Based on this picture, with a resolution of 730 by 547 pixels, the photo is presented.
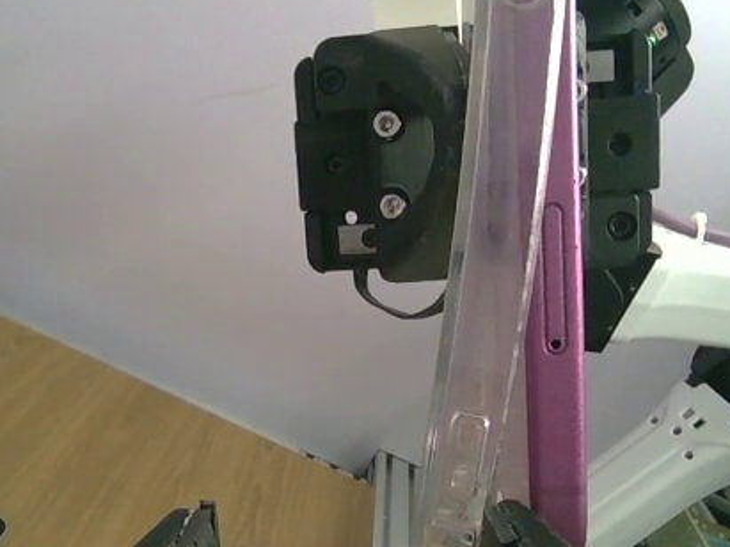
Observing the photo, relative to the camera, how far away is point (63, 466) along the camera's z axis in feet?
1.890

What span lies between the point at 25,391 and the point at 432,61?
598 mm

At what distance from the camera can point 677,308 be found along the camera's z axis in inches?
14.21

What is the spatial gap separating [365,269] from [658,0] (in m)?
0.152

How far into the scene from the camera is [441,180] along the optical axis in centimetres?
16.7

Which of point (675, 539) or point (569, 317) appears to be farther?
point (675, 539)

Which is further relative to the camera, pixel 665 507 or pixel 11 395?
pixel 11 395

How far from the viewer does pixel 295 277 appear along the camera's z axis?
74.8cm

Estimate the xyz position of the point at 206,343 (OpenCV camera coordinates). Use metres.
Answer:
(-0.178, 0.079, 0.777)

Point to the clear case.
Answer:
[499, 221]

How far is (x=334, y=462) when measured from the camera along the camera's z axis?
32.65 inches

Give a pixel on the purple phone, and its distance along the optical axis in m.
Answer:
(558, 258), 0.089 m

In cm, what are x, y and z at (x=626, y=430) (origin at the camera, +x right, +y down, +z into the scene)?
(29.7, 18.0, 79.8)

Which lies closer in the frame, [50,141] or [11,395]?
[11,395]

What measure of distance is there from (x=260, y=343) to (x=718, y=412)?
0.471 m

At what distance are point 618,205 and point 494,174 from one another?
0.389 ft

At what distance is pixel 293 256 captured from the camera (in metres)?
0.740

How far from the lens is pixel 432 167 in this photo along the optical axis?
0.175 meters

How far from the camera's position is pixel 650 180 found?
0.665 ft
